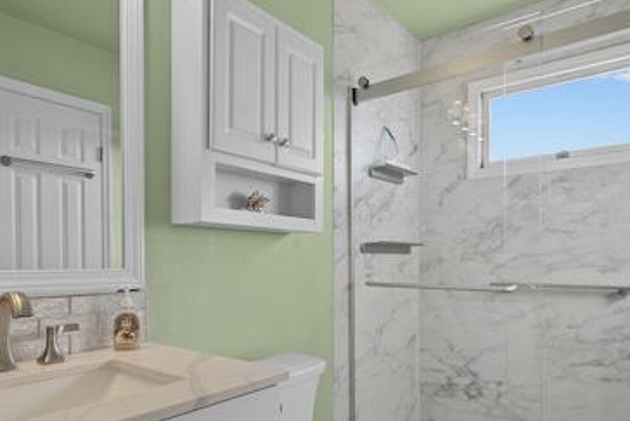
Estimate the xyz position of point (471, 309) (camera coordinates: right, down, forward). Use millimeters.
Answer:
(753, 491, 2351)

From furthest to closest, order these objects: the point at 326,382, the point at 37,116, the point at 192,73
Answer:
the point at 326,382 > the point at 192,73 > the point at 37,116

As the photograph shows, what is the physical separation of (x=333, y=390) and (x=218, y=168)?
120 cm

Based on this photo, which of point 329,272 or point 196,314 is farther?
point 329,272

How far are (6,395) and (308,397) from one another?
1.02 m

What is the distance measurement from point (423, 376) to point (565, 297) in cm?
82

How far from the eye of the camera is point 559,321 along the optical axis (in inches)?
87.8

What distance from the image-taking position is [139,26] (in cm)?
140

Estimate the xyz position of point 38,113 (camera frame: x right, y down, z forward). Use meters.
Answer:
(-0.71, -0.24, 1.17)

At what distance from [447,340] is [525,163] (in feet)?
3.16

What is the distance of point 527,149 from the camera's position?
7.15 ft

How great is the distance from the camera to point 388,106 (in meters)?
2.40

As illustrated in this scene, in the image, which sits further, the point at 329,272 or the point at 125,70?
the point at 329,272

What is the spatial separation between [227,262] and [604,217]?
1.66 metres

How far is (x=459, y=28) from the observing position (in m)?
2.94

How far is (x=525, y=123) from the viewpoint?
7.06 ft

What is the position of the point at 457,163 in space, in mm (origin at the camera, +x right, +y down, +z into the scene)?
(648, -206, 2275)

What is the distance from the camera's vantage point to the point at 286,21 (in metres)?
2.03

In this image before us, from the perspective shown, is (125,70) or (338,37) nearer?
(125,70)

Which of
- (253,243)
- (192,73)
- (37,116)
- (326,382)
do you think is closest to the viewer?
(37,116)

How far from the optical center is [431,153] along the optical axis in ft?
7.67

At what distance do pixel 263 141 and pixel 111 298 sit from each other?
0.70m

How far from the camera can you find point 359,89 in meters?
2.38
